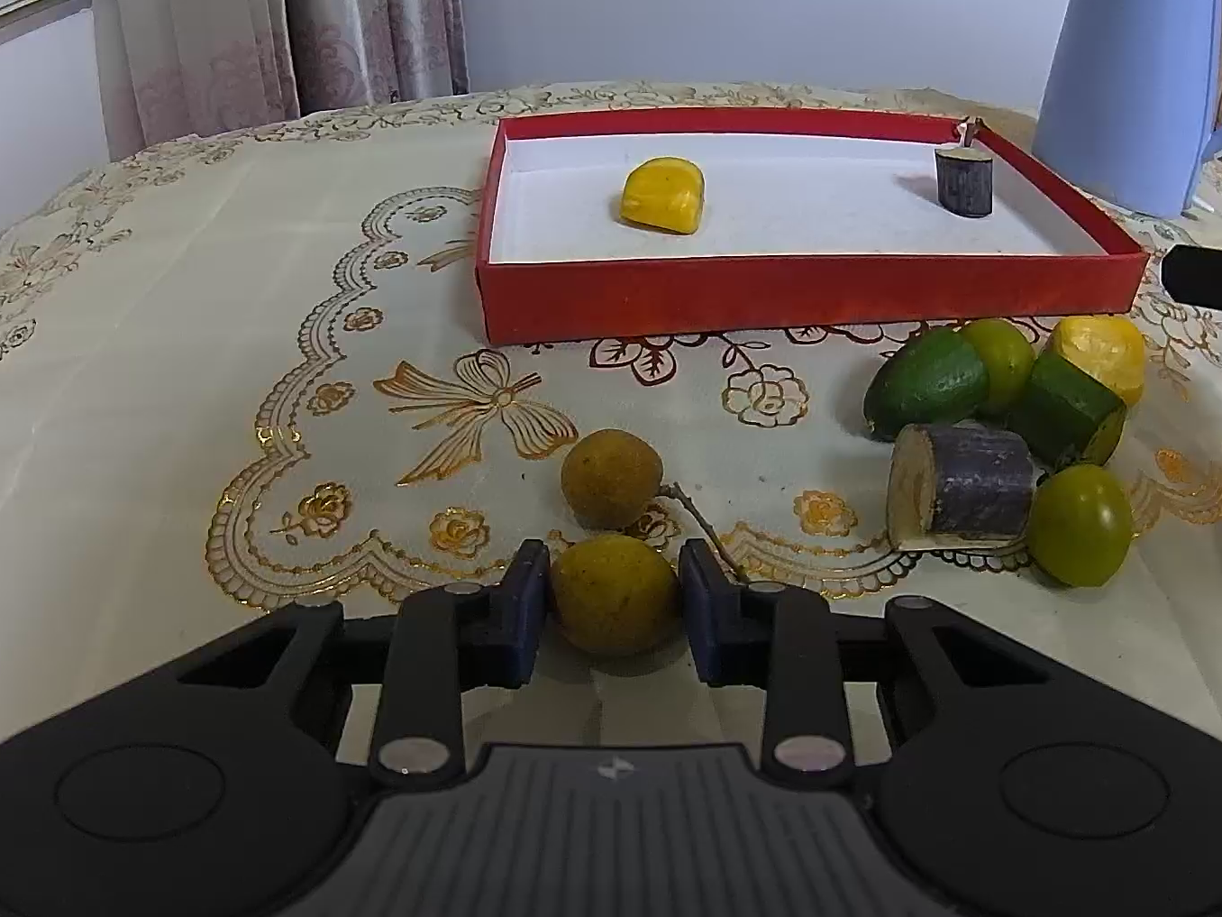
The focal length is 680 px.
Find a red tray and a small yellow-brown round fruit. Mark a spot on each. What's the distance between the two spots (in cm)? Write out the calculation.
Red tray: at (816, 228), depth ~ 32.3 cm
Small yellow-brown round fruit: at (611, 477), depth ~ 17.5 cm
Gap in the image plane ~ 14.8 cm
Depth gap = 32.3 - 17.5 = 14.8 cm
Distance = sqrt(gap in the image plane**2 + depth gap**2) = sqrt(14.8**2 + 14.8**2) = 20.9 cm
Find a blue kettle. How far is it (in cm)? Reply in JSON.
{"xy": [1132, 90], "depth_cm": 35.4}
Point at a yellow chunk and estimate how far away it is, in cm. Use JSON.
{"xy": [666, 187], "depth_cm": 30.6}
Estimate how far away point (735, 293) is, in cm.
24.3
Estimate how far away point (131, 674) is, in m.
0.139
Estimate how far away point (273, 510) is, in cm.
18.9
